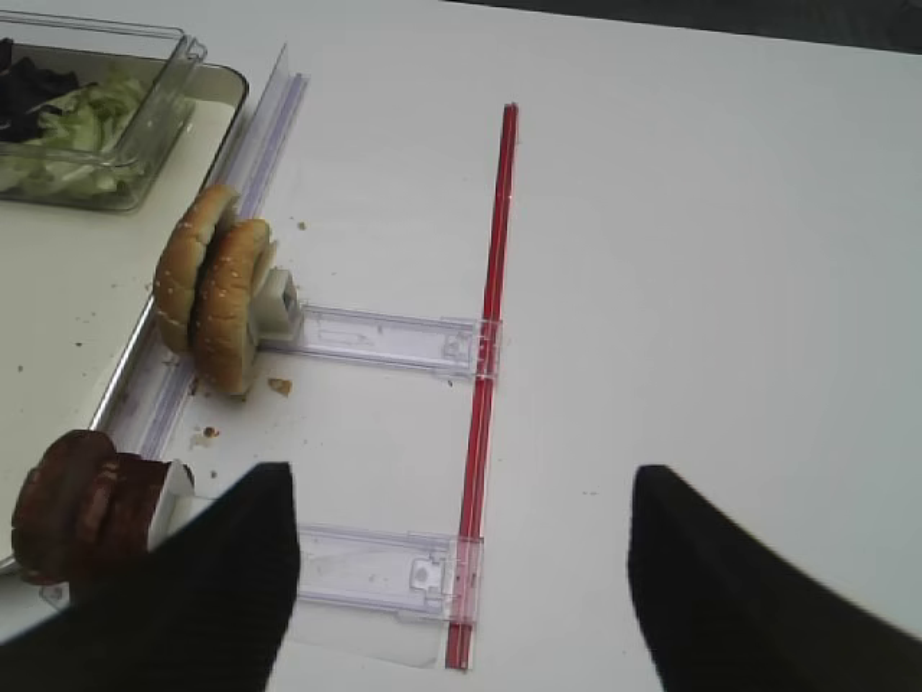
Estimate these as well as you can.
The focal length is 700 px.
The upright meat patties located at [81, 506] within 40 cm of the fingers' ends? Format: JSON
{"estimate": true}

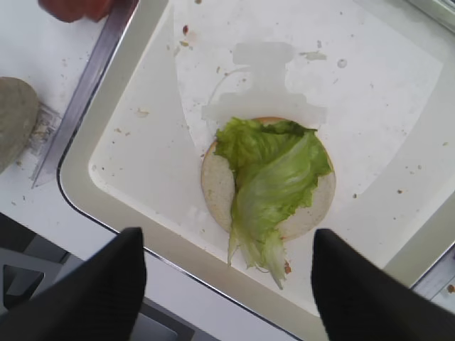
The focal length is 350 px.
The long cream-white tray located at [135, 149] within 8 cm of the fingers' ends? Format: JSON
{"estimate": false}

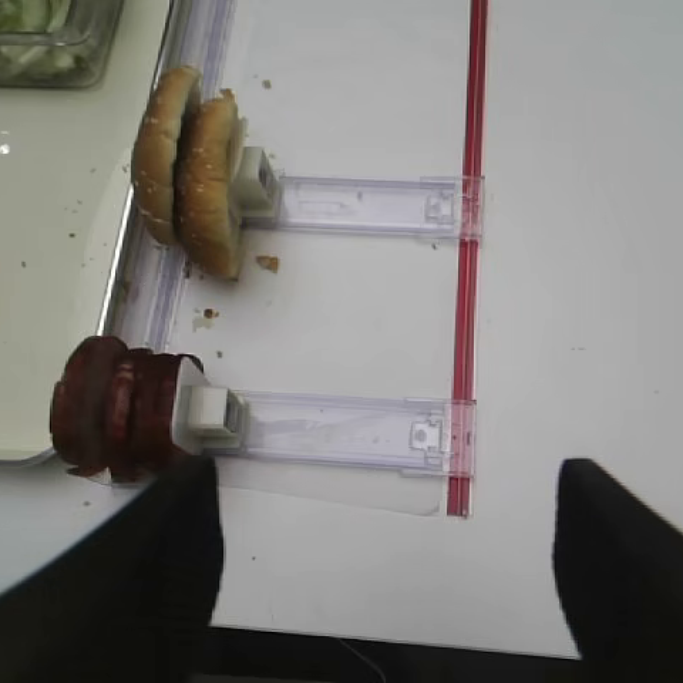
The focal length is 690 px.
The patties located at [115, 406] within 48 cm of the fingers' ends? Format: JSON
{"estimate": true}

